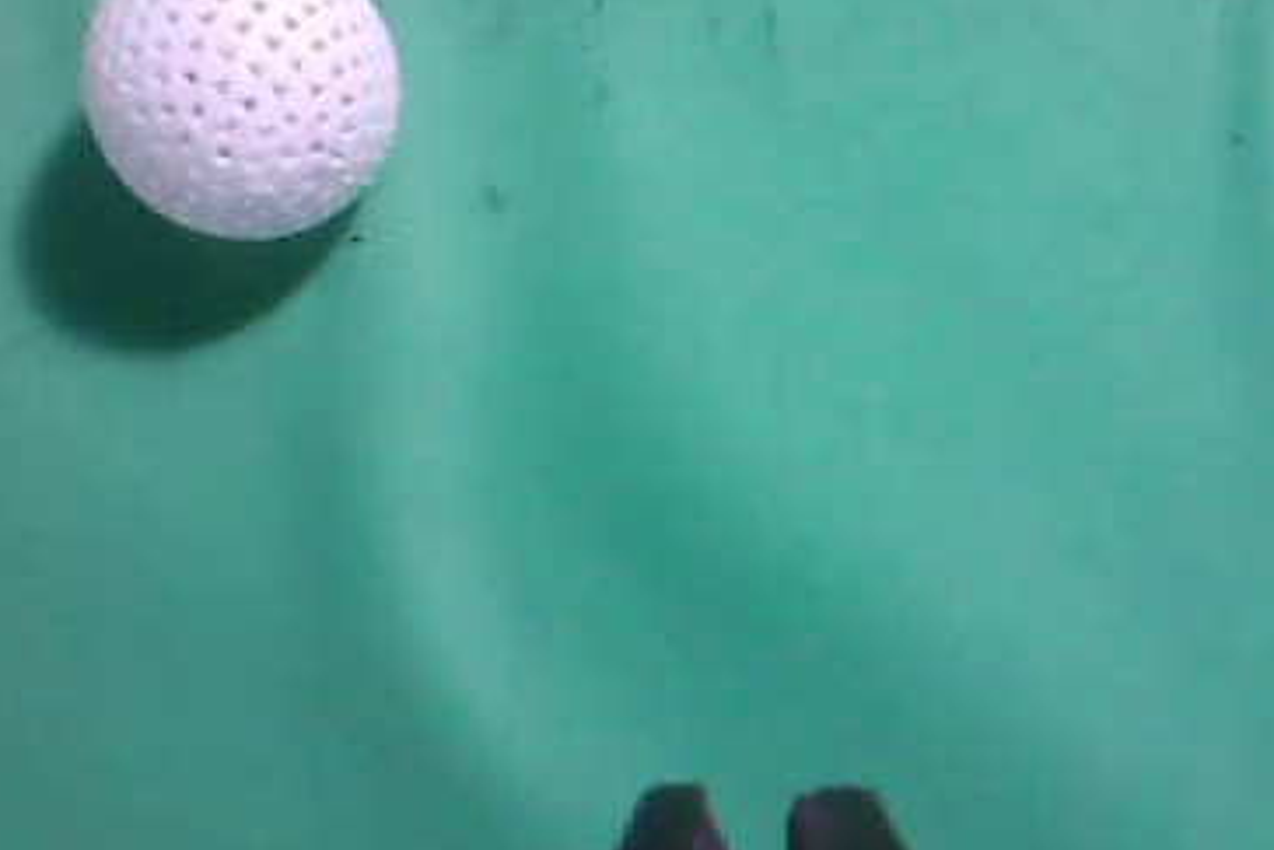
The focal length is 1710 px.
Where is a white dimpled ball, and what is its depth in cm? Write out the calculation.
Pixel: (239, 78)
Edges: (85, 85), (397, 85)
Span in pixels = 397 - 85 = 312 px
True span ≈ 3.8 cm
Depth = focal length · true span / span in pixels = 1710 · 3.8 / 312 = 20.8 cm
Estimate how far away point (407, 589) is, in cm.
24.2
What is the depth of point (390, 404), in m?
0.246
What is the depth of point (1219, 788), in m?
0.235
